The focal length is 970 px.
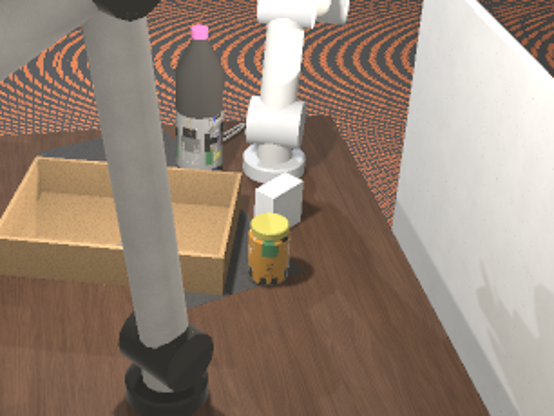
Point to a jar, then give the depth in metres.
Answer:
(268, 248), 1.544 metres

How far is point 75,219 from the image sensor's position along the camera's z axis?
5.642 ft

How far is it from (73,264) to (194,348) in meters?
0.357

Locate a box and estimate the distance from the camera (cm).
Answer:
(281, 198), 167.2 cm

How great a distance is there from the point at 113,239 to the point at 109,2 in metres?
0.795

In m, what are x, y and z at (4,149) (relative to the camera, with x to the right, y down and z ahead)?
(-0.547, -0.118, 1.920)

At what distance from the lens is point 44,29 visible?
3.024 feet

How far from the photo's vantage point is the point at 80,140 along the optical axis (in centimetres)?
196.3

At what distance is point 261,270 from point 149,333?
342 mm

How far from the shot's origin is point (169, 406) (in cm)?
131.1

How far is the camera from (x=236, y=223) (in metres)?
1.715

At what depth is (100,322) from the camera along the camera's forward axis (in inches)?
58.87

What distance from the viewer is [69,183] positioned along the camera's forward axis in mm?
1775

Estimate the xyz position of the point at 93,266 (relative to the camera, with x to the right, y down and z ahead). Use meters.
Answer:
(-0.298, 0.095, 1.556)

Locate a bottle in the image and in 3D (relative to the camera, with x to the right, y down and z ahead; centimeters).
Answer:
[200,105], at (-13.7, -18.2, 172.1)

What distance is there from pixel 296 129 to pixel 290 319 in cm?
41.7

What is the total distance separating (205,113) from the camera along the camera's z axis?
68.17 inches
